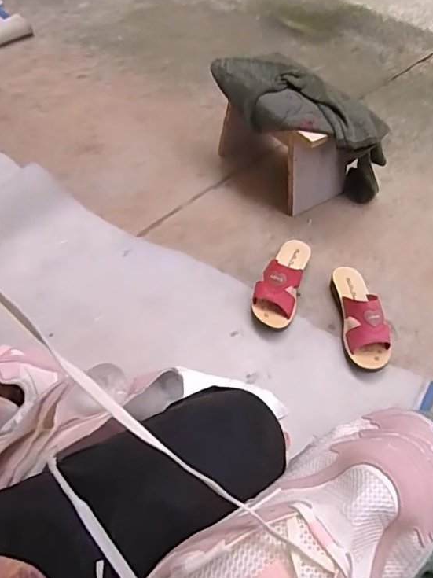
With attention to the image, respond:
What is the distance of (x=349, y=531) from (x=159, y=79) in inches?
56.91

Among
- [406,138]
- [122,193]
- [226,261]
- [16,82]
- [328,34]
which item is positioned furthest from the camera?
[328,34]

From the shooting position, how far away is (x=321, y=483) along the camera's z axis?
0.378 metres

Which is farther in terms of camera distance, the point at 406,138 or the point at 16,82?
the point at 16,82

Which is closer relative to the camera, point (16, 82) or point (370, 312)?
point (370, 312)

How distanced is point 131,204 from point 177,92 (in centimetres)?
51.9

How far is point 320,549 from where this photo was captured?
325 millimetres

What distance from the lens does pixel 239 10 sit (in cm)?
181.4

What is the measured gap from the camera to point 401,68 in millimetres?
1567

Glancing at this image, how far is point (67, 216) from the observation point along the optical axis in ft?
3.600

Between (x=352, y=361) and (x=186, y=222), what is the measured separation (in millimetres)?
491

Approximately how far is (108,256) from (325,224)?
1.652ft

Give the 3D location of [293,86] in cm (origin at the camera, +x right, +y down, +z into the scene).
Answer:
(17.1, -45.0, 103.2)

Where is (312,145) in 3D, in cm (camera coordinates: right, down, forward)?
(19.7, -29.7, 96.5)

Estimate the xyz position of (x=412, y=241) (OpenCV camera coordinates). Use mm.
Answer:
(451, -111, 1092)

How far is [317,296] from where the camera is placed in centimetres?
100.9

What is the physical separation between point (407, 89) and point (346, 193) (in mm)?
594

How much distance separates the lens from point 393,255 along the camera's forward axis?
106.6 centimetres

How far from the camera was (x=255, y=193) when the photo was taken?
1156 mm

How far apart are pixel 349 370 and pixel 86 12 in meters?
1.707

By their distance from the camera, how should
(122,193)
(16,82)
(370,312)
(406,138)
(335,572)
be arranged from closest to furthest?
(335,572) → (370,312) → (122,193) → (406,138) → (16,82)

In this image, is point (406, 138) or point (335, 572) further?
point (406, 138)

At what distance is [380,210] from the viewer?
3.785 feet
